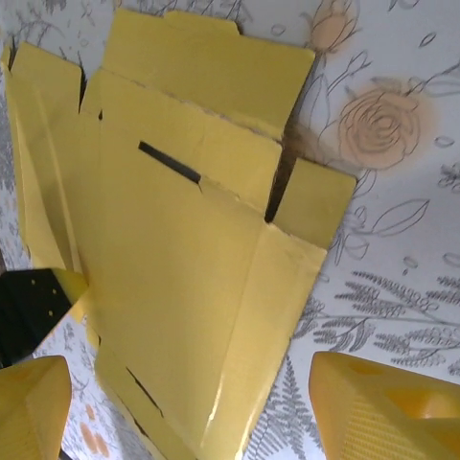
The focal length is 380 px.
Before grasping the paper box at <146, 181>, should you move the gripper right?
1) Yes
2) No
2) No
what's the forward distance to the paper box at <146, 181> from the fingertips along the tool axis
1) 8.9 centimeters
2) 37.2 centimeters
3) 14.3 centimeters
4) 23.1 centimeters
3) 14.3 centimeters
